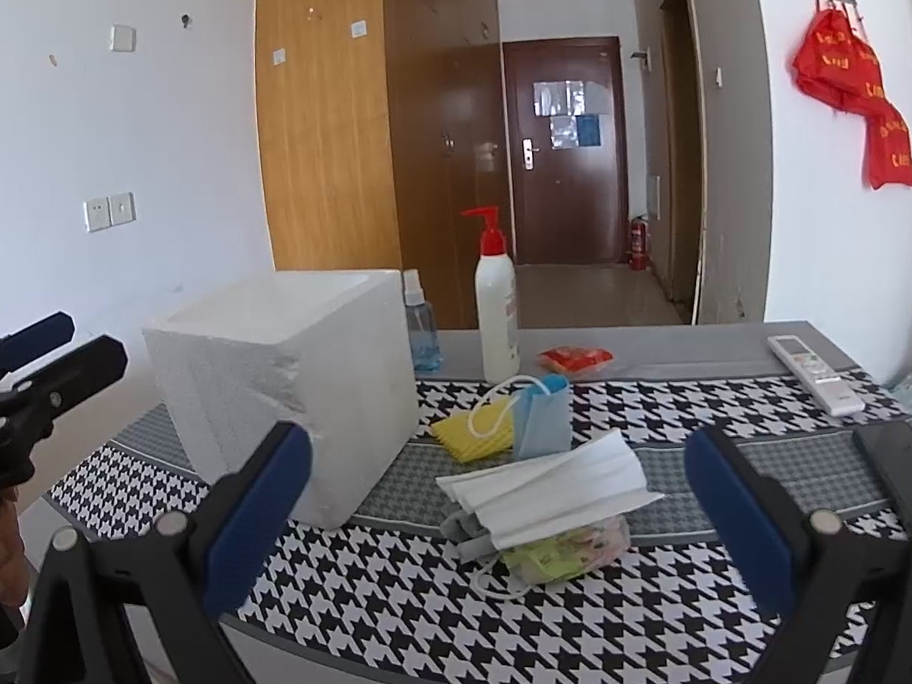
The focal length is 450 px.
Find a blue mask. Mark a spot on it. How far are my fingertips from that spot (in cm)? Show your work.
Where the fingertips would meet: pixel (500, 421), depth ≈ 12.9 cm
Blue mask: pixel (542, 419), depth ≈ 32.6 cm
Forward = object depth - fingertip depth = 32.6 - 12.9 = 19.7 cm
Right of the fingertips ≈ 3.3 cm
Down from the fingertips ≈ 5.4 cm
Straight-line distance = √(forward² + right² + down²) = √(19.7² + 3.3² + 5.4²) = 20.7 cm
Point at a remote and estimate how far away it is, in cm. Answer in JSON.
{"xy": [816, 375], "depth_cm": 40.6}
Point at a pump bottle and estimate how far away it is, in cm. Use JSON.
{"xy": [497, 305], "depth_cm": 48.7}
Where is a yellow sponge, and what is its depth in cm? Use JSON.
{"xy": [478, 437], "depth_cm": 39.5}
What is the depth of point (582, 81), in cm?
354.4
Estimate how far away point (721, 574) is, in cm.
22.7
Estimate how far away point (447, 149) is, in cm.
212.0
